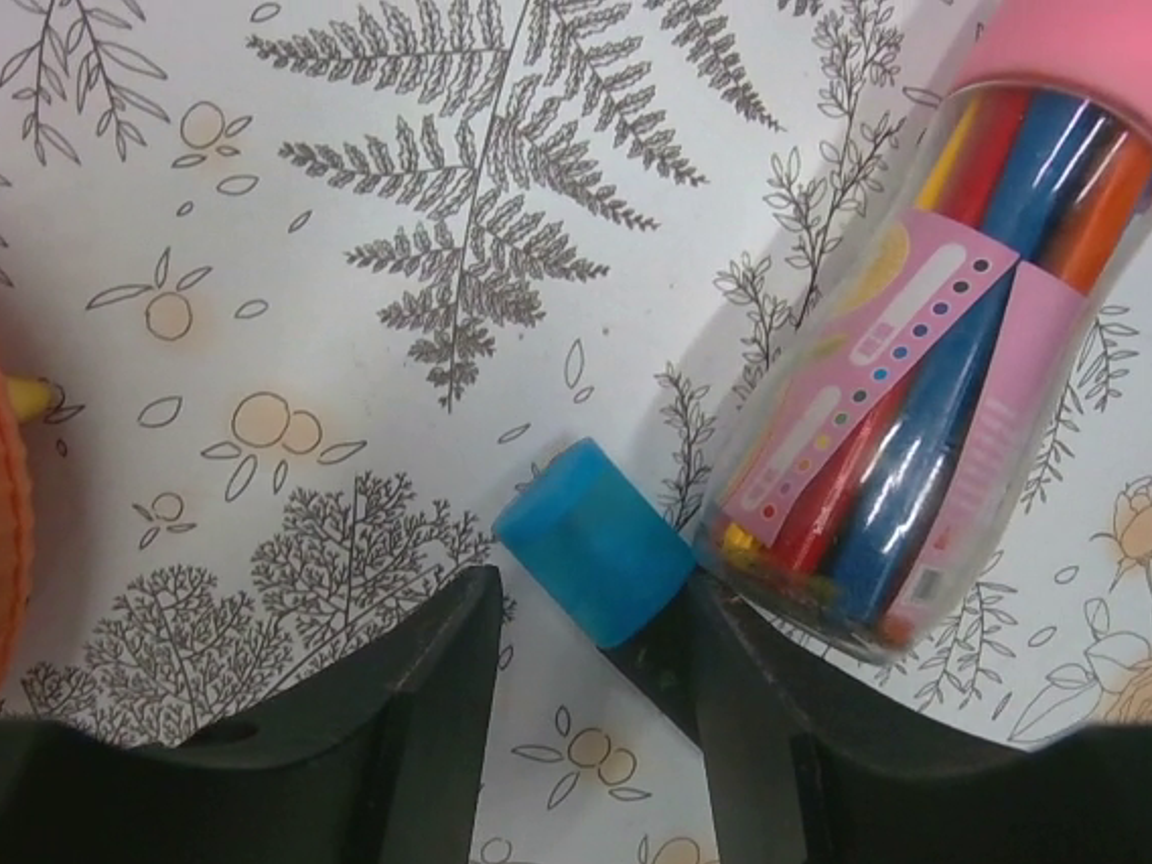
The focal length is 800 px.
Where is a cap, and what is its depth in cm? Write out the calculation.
Pixel: (585, 534)
Edges: (536, 479), (656, 611)
Span in the image = √((656 − 536)² + (611 − 479)²) = 178 px
Actual span ≈ 3.4 cm
Depth = focal length × actual span / span in the image = 800 × 3.4 / 178 = 15.3 cm
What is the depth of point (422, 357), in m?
0.152
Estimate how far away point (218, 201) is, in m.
0.141
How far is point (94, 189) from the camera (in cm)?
13.8
